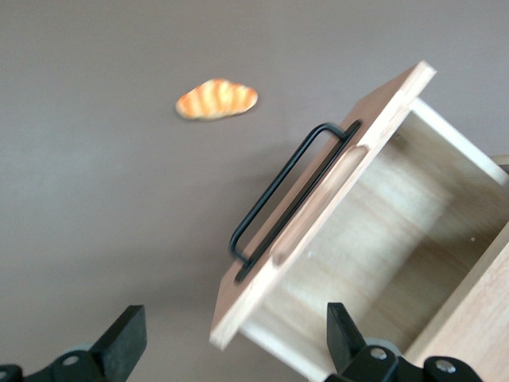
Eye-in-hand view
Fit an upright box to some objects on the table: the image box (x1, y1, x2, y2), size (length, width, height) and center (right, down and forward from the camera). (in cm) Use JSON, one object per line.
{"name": "bread roll", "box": [176, 79, 258, 120], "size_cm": [13.5, 6.2, 1.7], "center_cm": [-6.2, -15.5, 52.7]}

